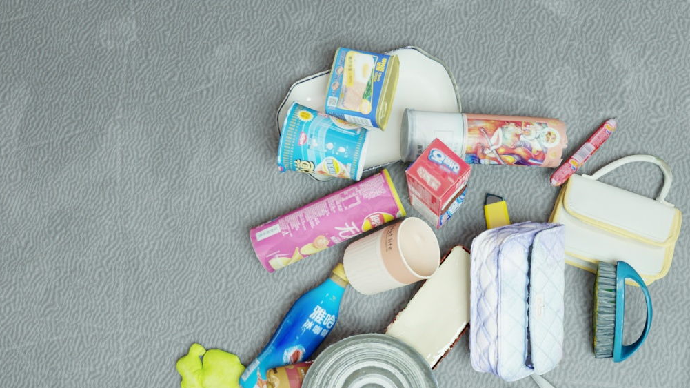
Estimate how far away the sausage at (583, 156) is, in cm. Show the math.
Edge pixels: (551, 185), (616, 120)
Real size parallel to the image plane ≈ 12.6 cm
Size in the image = √((616 - 551)² + (185 - 120)²) = 92 px
Focal length ≈ 630 px
Depth = focal length · real size / size in the image = 630 · 12.6 / 92 = 86.3 cm
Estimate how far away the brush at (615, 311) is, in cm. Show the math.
Edge pixels: (621, 260), (621, 361)
Real size parallel to the image plane ≈ 13.0 cm
Size in the image = 361 - 260 = 101 px
Depth = focal length · real size / size in the image = 630 · 13.0 / 101 = 81.1 cm
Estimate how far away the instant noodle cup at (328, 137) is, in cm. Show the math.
Edge pixels: (279, 136), (366, 146)
Real size parallel to the image plane ≈ 11.7 cm
Size in the image = √((366 - 279)² + (146 - 136)²) = 88 px
Depth = focal length · real size / size in the image = 630 · 11.7 / 88 = 83.8 cm
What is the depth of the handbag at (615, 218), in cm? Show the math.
Edge pixels: (548, 219), (681, 218)
Real size parallel to the image plane ≈ 18.0 cm
Size in the image = √((681 - 548)² + (219 - 218)²) = 133 px
Depth = focal length · real size / size in the image = 630 · 18.0 / 133 = 85.3 cm
